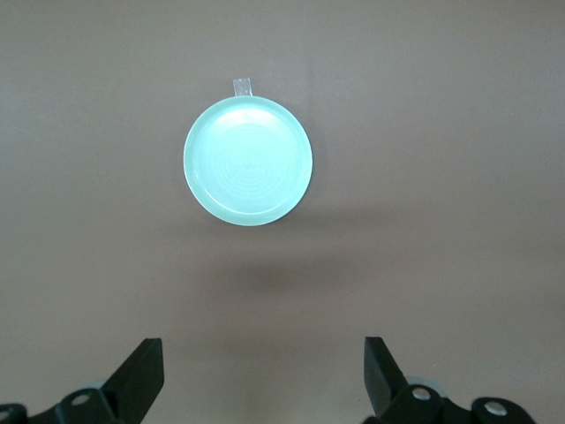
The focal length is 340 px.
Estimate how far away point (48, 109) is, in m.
0.489
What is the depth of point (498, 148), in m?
0.494
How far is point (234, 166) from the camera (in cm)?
50.3
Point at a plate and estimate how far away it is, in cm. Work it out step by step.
Pixel: (248, 152)
Edge pixels: (248, 95), (248, 225)
Span in the image = 225 − 95 = 130 px
Actual span ≈ 18.8 cm
Depth = focal length × actual span ÷ span in the image = 340 × 18.8 ÷ 130 = 49.2 cm
